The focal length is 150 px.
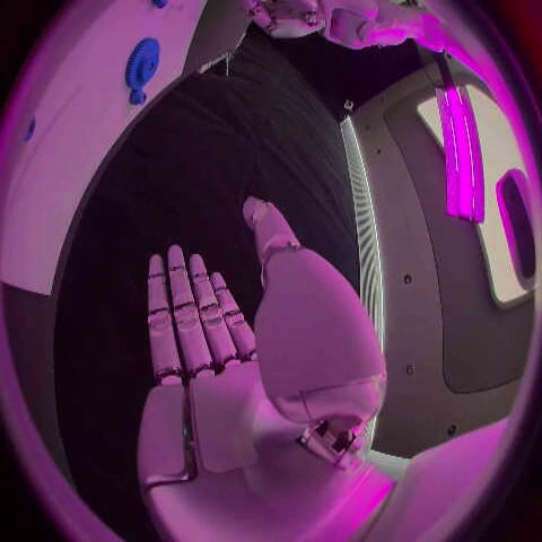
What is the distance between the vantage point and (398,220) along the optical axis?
4.275 feet

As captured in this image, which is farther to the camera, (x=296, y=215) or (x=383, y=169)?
(x=383, y=169)

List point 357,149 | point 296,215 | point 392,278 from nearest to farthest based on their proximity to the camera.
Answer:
point 296,215 < point 392,278 < point 357,149

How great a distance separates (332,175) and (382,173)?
31.28 inches

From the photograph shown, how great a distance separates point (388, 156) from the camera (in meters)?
1.361

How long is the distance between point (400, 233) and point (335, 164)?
38.24 inches

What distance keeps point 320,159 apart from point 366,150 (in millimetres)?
1101

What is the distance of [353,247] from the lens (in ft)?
4.933

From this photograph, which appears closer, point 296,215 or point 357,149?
point 296,215

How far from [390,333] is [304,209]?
1.408m

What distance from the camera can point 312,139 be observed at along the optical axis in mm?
1252

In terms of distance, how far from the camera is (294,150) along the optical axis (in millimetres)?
1030

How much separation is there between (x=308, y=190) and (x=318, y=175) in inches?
10.75

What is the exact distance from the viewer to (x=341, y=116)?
192.8cm

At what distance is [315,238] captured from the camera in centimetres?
104.9

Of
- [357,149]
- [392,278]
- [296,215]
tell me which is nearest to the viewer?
[296,215]

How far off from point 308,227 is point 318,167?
1.975 feet

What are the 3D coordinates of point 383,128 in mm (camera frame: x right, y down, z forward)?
(1604, -1588, 1384)

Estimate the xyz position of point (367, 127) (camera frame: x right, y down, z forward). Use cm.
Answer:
(150.2, -173.7, 160.1)

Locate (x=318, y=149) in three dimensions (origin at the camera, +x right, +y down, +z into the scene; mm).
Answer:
(520, -984, 1305)

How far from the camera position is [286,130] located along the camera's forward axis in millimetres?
1005

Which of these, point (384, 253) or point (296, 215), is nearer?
point (296, 215)

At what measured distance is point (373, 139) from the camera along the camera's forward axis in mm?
1539
